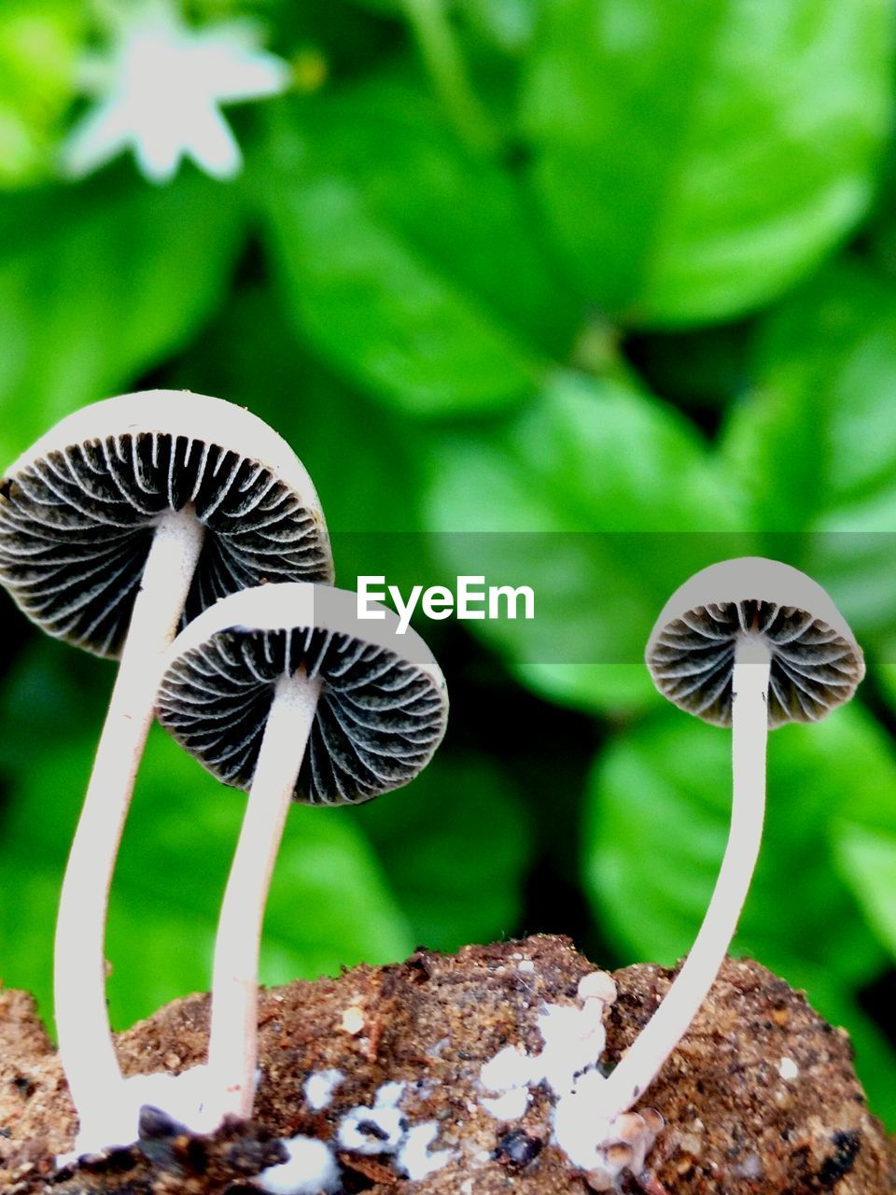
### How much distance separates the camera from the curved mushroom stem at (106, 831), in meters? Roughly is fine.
It's about 0.16 m away.

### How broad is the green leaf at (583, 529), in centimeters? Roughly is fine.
About 4 cm across.

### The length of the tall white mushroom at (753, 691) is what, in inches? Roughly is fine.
Somewhere around 2 in.

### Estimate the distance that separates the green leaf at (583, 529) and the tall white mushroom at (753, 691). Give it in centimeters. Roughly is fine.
It's about 10 cm.

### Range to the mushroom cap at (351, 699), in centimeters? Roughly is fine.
Maybe 17 cm.

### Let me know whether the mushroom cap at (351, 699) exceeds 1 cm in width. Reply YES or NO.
YES

